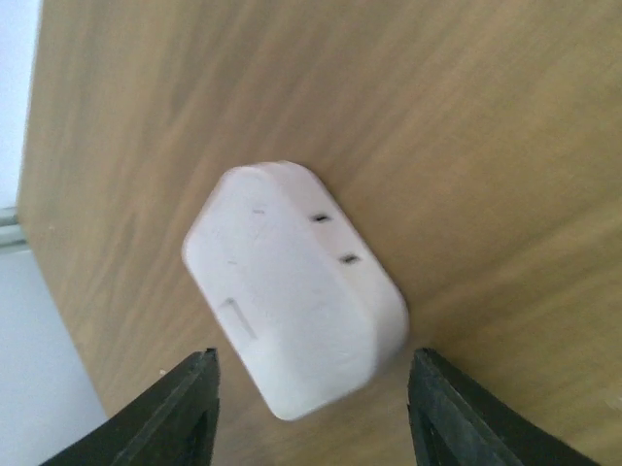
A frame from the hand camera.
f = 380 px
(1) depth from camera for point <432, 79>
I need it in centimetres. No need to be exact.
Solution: 8 centimetres.
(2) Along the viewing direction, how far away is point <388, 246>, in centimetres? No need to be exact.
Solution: 10 centimetres.
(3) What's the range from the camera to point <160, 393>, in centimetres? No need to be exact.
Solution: 7 centimetres.
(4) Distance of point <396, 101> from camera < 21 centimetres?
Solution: Yes.
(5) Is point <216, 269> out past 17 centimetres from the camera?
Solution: No.
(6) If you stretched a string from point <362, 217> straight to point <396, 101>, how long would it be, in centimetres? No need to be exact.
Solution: 3 centimetres.
